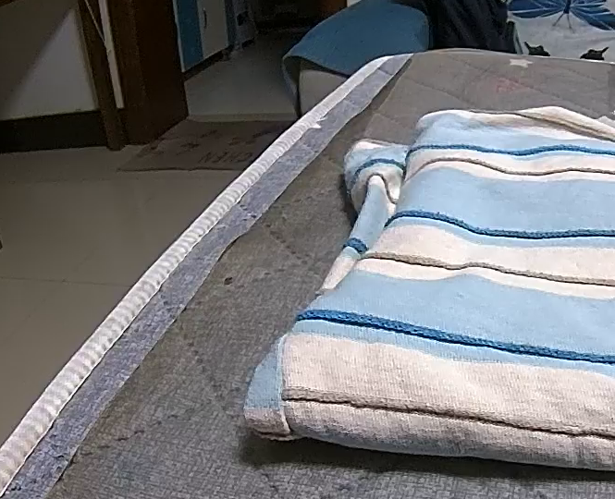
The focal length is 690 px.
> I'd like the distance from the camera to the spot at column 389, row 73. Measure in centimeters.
~48.0 cm
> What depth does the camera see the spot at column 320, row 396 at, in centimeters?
~16.4 cm
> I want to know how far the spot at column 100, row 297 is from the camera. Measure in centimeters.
~159.4 cm
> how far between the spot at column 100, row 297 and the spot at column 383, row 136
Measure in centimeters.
~135.2 cm
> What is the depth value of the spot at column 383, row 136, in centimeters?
~36.2 cm
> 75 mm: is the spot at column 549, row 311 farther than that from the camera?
yep
